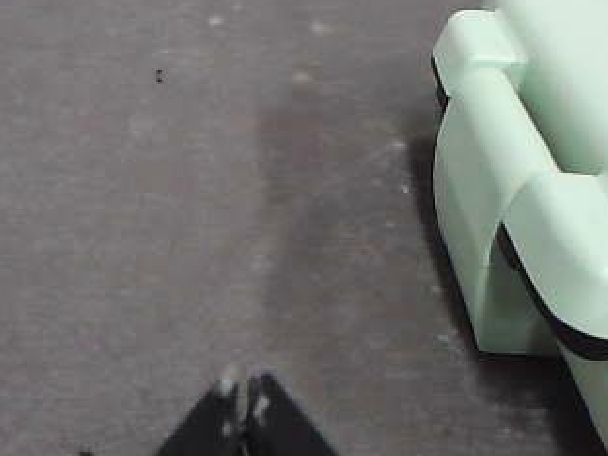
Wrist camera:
Q1. Compare the depth of the point at x=217, y=45 and the point at x=69, y=104. Which is farther?
A. the point at x=69, y=104
B. the point at x=217, y=45
A1. B

Q2. Estimate how far from the lens the point at x=252, y=162 is.
A. 15.6 in
B. 37.7 in
C. 24.2 in
A2. A

Q3. Distance from camera: which is greater, the point at x=267, y=357 or the point at x=193, y=174?
A. the point at x=193, y=174
B. the point at x=267, y=357
A3. A

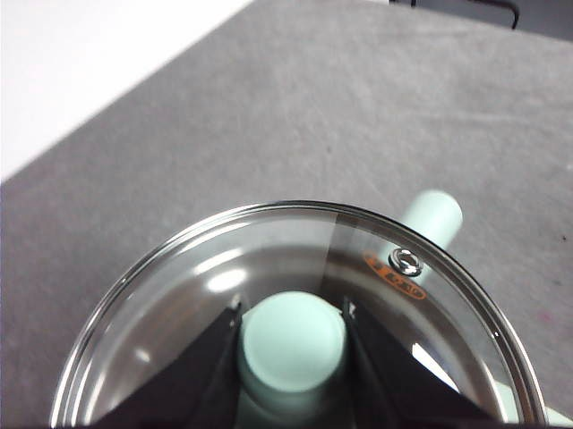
Q4. Compare the depth of the point at x=517, y=77 and the point at x=141, y=274. Which is farther?
A. the point at x=517, y=77
B. the point at x=141, y=274
A4. A

Q5. Estimate how far from the lens the point at x=279, y=137 is.
A. 18.7 in
B. 39.3 in
A5. A

Q6. Distance from camera: which is greater, the point at x=518, y=299 or the point at x=41, y=407?
A. the point at x=518, y=299
B. the point at x=41, y=407
A6. A

